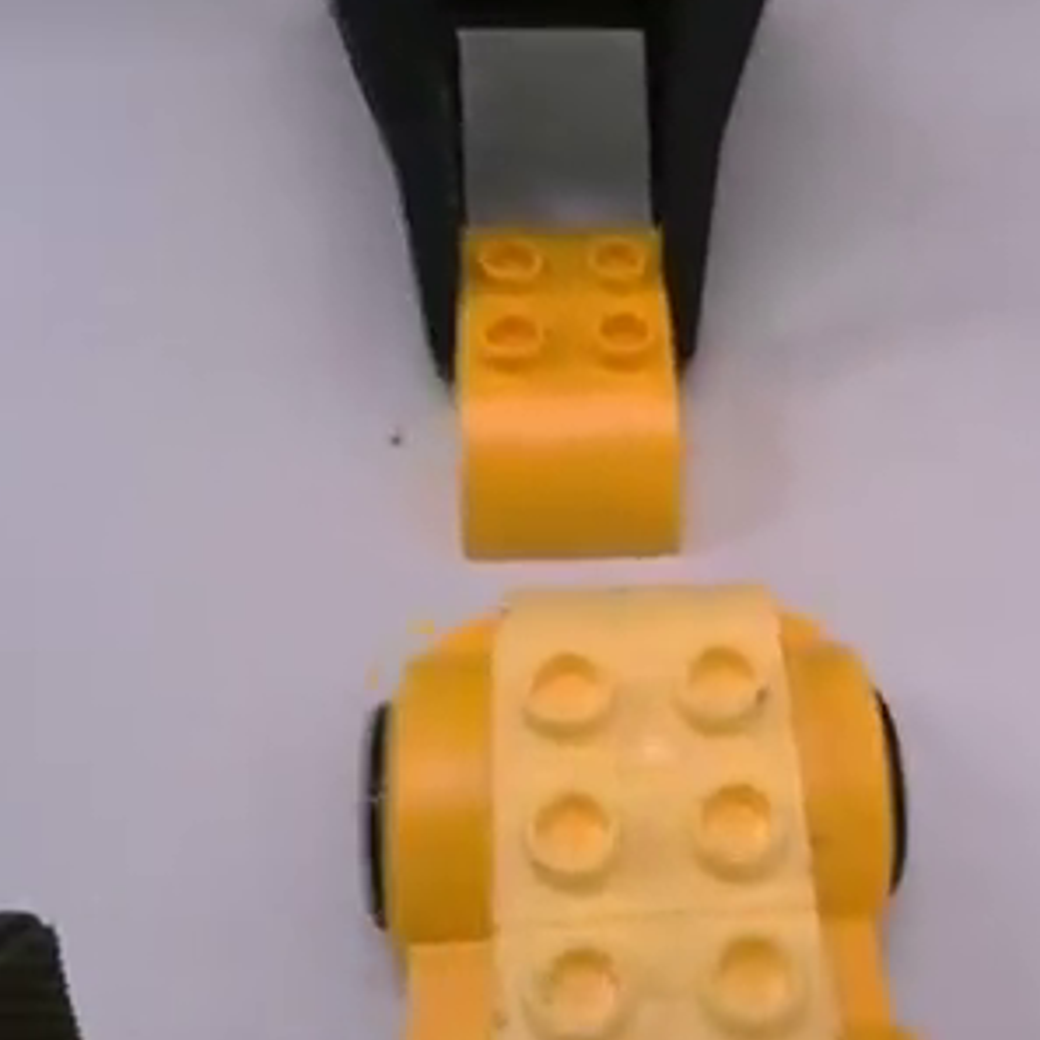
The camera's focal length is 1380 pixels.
required jaw opening for the yellow block at column 569, row 411	31 mm.
the yellow block at column 569, row 411 actual length	50 mm.
